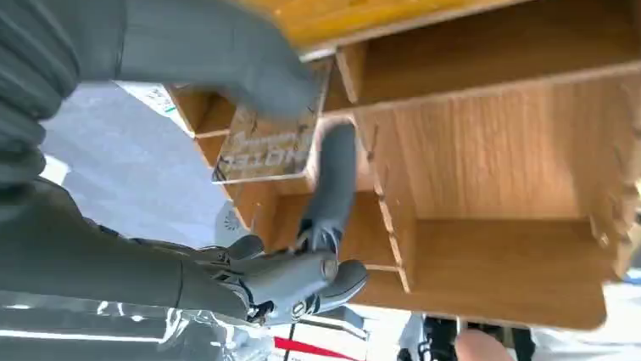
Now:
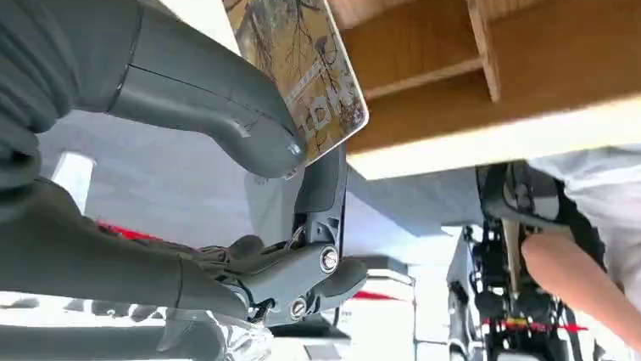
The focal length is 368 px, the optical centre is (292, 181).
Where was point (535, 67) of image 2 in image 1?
[438, 273]
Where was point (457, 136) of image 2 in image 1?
[377, 308]
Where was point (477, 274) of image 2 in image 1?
[426, 345]
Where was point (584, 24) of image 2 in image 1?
[474, 250]
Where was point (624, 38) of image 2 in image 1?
[494, 273]
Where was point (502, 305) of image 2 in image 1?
out of view
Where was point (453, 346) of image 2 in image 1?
out of view
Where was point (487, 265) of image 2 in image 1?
[436, 338]
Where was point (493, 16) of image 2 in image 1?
[420, 218]
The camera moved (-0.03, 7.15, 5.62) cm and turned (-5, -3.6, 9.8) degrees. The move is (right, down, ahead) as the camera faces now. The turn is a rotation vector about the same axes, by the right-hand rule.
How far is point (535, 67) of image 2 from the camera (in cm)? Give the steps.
In image 1: (438, 273)
Lens distortion: small
With the camera's turn undone = (438, 273) rotated by (5, 3.6, -9.8) degrees = (474, 213)
Disparity in y = 213 - 67 = 146 px
Pixels from centre = 213 - 181 = 32 px
Depth = (focal length · move down - pixels from centre · move ahead) / disparity = (368 · 7.15 - 32 · 5.62) / 146 = (2631.2 - 179.84) / 146 = 2451.36 / 146 = 16.8 cm
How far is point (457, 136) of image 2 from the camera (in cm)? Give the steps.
In image 1: (377, 308)
Lens distortion: small
With the camera's turn undone = (377, 308) rotated by (5, 3.6, -9.8) degrees = (417, 257)
Disparity in y = 257 - 136 = 121 px
Pixels from centre = 257 - 181 = 76 px
Depth = (focal length · move down - pixels from centre · move ahead) / disparity = (368 · 7.15 - 76 · 5.62) / 121 = (2631.2 - 427.12) / 121 = 2204.08 / 121 = 18.2 cm
